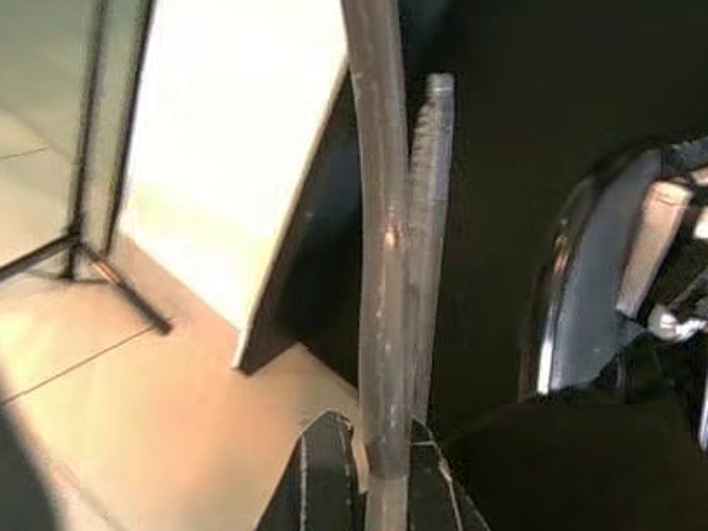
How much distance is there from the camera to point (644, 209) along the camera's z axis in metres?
0.573

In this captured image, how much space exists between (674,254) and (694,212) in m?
0.035

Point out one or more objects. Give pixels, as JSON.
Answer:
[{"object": "grey hanger rod", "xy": [377, 287]}]

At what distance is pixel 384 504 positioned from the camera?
0.248 ft

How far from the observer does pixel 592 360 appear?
1.875ft

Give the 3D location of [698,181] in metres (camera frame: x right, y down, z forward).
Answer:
(0.277, -0.067, 0.595)

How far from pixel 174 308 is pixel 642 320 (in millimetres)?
893

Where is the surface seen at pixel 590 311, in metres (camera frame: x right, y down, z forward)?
(0.177, 0.036, 0.543)

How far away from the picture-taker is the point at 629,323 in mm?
616

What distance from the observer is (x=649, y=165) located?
56.1cm

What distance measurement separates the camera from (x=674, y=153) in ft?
1.935

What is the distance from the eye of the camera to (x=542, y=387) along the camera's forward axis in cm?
49.8

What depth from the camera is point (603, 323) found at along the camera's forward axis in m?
0.570
